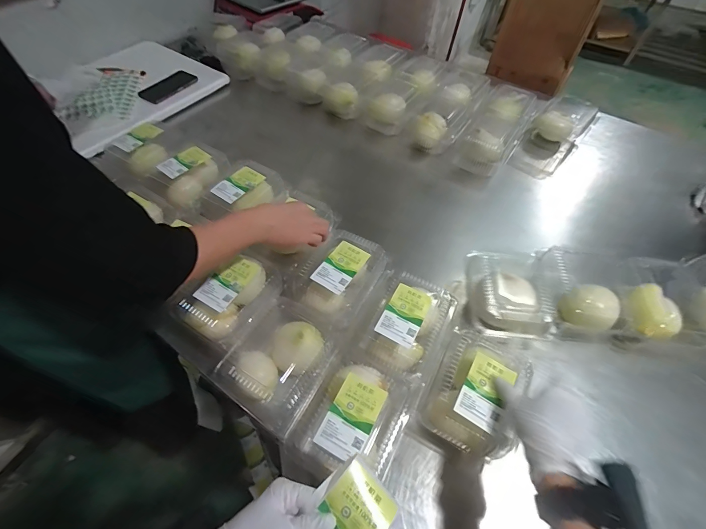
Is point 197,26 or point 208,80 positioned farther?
point 197,26

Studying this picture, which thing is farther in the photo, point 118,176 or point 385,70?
point 385,70

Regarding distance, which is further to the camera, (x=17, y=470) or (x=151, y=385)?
(x=17, y=470)

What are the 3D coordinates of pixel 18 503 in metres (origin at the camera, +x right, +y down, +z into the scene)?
(-1.090, 0.779, 1.132)

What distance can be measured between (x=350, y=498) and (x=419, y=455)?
0.214 m

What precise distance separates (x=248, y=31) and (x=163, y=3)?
30.5 centimetres

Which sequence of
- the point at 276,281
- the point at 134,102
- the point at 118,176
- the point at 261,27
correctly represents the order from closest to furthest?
the point at 276,281, the point at 118,176, the point at 134,102, the point at 261,27

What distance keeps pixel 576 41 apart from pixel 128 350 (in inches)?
66.82

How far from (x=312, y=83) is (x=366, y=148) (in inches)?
9.69

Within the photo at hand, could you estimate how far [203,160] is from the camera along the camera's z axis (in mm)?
758

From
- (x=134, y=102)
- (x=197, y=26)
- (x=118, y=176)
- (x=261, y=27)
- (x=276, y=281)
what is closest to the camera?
(x=276, y=281)

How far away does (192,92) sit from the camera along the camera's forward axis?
1.034 metres

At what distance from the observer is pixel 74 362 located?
2.011ft

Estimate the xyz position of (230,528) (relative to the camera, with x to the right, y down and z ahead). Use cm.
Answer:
(-11.6, 25.0, 33.4)

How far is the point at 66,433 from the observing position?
4.069 feet

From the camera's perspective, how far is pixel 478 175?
3.053 feet

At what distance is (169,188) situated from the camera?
2.458ft

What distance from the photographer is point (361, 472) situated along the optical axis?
0.361m

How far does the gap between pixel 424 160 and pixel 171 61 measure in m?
0.809

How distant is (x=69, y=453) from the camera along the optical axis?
4.139 ft

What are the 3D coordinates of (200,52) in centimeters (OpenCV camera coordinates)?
(-51.7, -72.0, 116.1)

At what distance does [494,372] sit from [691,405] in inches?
13.69

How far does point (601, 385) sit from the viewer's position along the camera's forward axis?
0.628m
